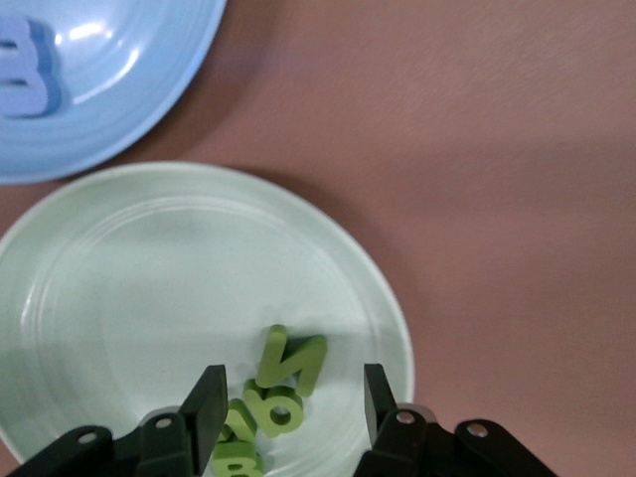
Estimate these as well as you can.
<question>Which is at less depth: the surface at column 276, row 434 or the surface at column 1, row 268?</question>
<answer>the surface at column 1, row 268</answer>
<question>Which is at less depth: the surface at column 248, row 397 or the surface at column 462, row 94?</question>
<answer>the surface at column 462, row 94</answer>
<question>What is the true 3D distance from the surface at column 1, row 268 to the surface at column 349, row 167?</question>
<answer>~15.4 cm</answer>
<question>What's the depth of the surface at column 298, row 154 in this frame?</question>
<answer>~17.1 cm</answer>
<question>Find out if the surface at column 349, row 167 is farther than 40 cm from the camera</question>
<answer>no</answer>
